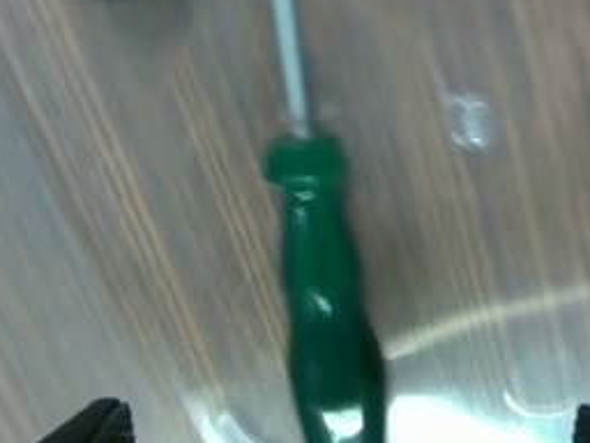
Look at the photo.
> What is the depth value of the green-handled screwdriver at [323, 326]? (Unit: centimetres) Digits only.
13.9
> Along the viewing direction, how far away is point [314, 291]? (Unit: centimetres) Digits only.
13.9
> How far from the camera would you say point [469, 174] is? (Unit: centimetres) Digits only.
14.5
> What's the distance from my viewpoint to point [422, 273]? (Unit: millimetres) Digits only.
155
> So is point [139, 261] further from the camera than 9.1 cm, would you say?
yes
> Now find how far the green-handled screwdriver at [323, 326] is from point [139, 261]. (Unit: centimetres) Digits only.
4.5
